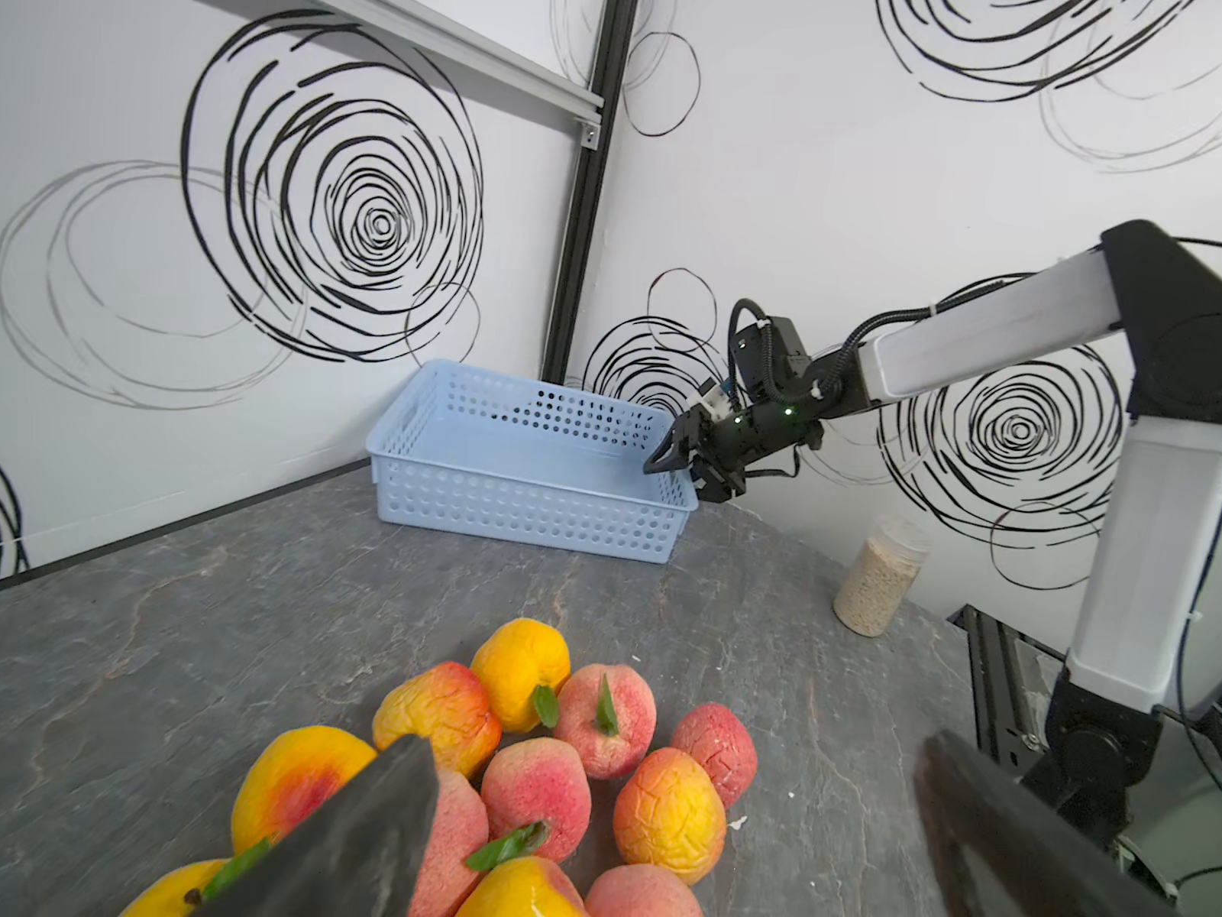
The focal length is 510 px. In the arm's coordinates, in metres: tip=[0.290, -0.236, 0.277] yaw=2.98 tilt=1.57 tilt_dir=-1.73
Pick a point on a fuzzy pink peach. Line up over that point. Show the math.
Fuzzy pink peach: pixel (609, 753)
Where the gripper would land: below the picture
Offset right in the picture ≈ 0.023 m
Offset up in the picture ≈ 0.167 m
Picture right, in the arm's axes = (cos(yaw), sin(yaw)) = (cos(2.98), sin(2.98)) = (-0.987, 0.161)
Picture up, in the arm's axes = (-sin(yaw), cos(yaw)) = (-0.161, -0.987)
Move = offset right × picture right + offset up × picture up = 0.023 × (-0.987, 0.161) + 0.167 × (-0.161, -0.987) = (-0.050, -0.161) m
Target = tip + move = (0.290, -0.236) + (-0.050, -0.161) = (0.240, -0.397) m
Length of the move = √((-0.050)² + (-0.161)²) = 0.169 m
Lined up before the move (within 0.02 m)? 0.169 ≥ 0.02, so no
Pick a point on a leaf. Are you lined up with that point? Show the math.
Leaf: pixel (522, 842)
Where the gripper would land: below the picture
Offset right in the picture ≈ -0.021 m
Offset up in the picture ≈ 0.093 m
Picture right, in the arm's axes = (cos(yaw), sin(yaw)) = (cos(2.98), sin(2.98)) = (-0.987, 0.161)
Picture up, in the arm's axes = (-sin(yaw), cos(yaw)) = (-0.161, -0.987)
Move = offset right × picture right + offset up × picture up = -0.021 × (-0.987, 0.161) + 0.093 × (-0.161, -0.987) = (0.006, -0.095) m
Target = tip + move = (0.290, -0.236) + (0.006, -0.095) = (0.296, -0.331) m
Length of the move = √(0.006² + (-0.095)²) = 0.095 m
Lined up (within 0.02 m)? 0.095 ≥ 0.02, so no
